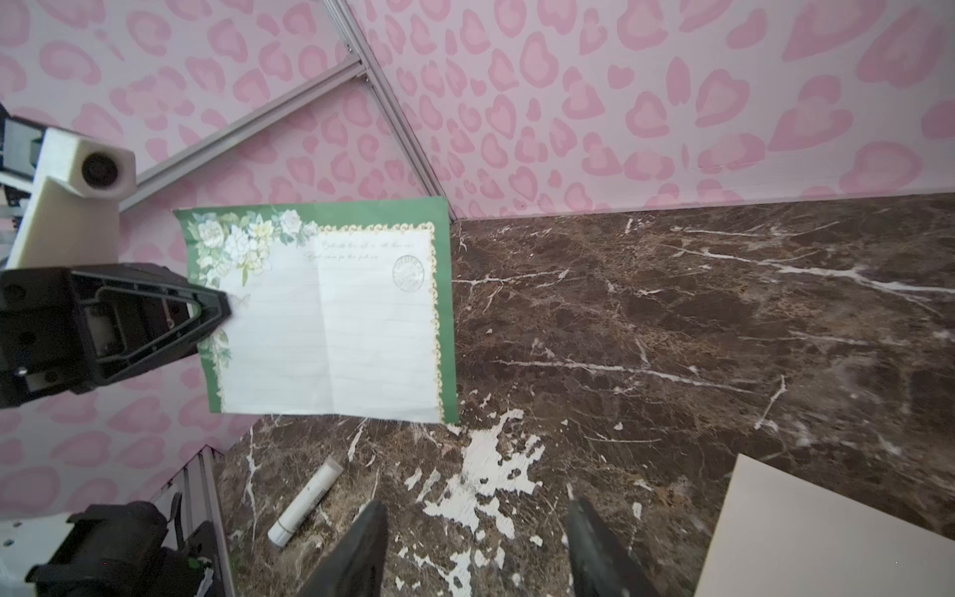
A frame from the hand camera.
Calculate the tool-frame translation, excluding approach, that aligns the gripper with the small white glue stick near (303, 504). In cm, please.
20.5 cm to the left, 30.3 cm down
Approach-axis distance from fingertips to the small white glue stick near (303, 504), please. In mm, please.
~198 mm
